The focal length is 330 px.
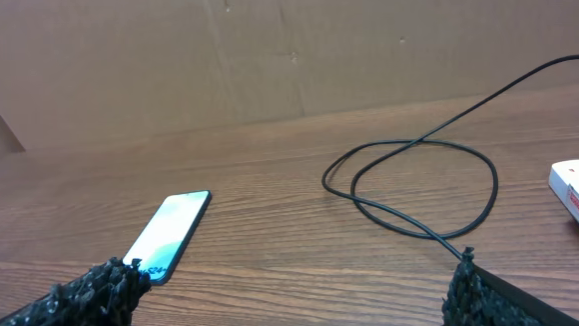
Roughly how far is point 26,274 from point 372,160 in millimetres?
488

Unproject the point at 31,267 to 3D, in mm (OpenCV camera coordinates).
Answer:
(-347, 140, 441)

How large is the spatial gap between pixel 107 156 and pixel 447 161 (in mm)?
686

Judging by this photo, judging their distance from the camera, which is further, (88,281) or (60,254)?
(60,254)

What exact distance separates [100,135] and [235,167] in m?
0.476

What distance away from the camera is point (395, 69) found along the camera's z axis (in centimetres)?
56.7

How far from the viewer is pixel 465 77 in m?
0.546

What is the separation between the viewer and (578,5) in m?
0.459

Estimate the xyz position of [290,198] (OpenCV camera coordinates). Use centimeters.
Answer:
(0.2, 4.7, 42.9)

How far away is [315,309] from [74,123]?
80.5cm

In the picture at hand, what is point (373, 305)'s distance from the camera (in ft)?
0.897

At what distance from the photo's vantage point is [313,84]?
617 mm

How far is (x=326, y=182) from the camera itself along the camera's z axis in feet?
1.452

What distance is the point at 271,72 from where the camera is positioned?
62.4 cm

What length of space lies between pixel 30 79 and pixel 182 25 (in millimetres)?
446

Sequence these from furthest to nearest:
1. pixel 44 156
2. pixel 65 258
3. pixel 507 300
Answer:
pixel 44 156
pixel 65 258
pixel 507 300

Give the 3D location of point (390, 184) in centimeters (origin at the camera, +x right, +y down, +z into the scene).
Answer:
(12.7, 2.7, 40.3)

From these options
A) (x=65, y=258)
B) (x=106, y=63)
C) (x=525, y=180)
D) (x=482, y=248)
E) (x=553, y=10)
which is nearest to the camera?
(x=482, y=248)

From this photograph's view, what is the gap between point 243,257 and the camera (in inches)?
14.13

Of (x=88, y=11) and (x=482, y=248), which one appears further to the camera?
(x=88, y=11)

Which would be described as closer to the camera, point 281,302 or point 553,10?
point 281,302

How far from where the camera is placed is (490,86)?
54.4 centimetres

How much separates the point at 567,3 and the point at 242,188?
55.0cm
